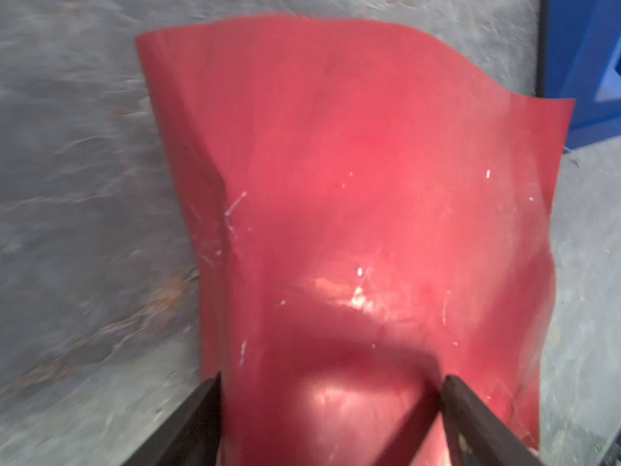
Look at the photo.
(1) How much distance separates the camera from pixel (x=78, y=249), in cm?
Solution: 11.4 cm
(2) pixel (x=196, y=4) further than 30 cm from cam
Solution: no
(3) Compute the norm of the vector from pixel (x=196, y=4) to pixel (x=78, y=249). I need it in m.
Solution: 0.110 m
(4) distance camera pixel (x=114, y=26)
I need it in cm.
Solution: 11.9 cm
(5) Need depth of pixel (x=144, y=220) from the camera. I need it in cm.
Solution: 12.3 cm
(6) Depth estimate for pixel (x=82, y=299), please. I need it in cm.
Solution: 11.4 cm
